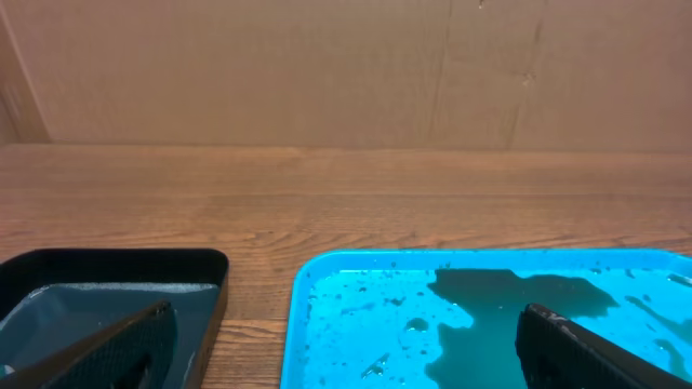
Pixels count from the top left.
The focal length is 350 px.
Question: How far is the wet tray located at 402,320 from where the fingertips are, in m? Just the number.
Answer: 0.216

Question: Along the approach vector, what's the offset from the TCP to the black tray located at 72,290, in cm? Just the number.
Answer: 16.9

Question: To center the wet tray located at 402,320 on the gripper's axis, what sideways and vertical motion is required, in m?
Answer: right by 0.047, down by 0.151

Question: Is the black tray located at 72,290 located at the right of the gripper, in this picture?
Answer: no

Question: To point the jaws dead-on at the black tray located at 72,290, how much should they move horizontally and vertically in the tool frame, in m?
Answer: left by 0.243, down by 0.139

